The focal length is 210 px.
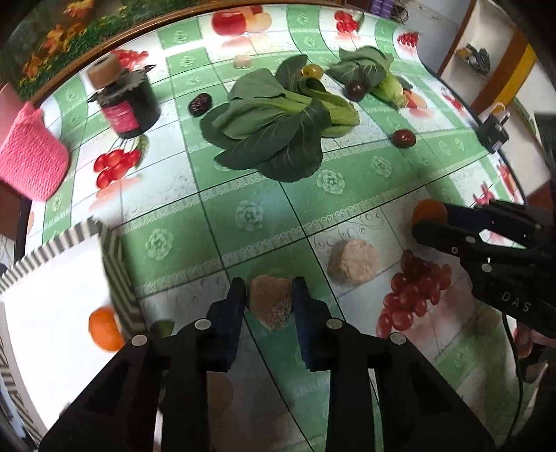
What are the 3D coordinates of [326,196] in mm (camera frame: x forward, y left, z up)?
(154, -44, 23)

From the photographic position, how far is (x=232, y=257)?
0.137 metres

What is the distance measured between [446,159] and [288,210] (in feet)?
0.723

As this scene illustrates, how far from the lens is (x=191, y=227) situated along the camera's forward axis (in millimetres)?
143

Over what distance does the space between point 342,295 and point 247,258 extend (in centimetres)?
6.7

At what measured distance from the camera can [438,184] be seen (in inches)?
6.59

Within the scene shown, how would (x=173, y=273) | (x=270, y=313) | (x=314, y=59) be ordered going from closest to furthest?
(x=270, y=313)
(x=173, y=273)
(x=314, y=59)

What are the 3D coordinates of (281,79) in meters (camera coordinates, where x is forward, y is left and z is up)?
(0.182, -0.014, 0.154)

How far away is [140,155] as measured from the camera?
0.542 ft

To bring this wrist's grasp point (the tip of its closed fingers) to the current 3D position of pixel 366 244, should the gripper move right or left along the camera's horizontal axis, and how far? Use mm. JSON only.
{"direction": "right", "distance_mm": 62}

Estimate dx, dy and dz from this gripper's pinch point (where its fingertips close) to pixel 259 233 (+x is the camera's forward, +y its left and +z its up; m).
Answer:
(0.012, 0.006, 0.031)

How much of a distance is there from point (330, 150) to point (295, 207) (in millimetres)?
66

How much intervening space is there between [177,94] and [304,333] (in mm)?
264

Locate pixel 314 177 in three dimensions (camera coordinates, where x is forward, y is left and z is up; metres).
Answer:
(0.159, -0.036, 0.039)

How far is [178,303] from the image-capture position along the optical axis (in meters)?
0.125

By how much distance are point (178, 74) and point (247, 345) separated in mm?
313

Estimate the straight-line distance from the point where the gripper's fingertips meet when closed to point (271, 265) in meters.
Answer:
0.013

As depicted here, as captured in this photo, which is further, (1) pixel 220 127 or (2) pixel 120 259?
(1) pixel 220 127

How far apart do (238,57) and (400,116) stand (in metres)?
0.217

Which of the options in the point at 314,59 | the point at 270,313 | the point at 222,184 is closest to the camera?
the point at 270,313

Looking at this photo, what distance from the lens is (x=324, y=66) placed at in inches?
9.16

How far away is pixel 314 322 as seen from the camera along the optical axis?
0.262 ft

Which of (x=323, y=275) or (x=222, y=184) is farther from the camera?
(x=222, y=184)

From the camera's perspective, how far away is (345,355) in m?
0.060

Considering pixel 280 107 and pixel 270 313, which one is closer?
pixel 270 313

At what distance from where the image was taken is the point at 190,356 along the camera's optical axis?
0.197 ft

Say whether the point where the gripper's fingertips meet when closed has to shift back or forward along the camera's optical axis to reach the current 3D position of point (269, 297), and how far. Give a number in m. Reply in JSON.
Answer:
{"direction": "back", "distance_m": 0.024}
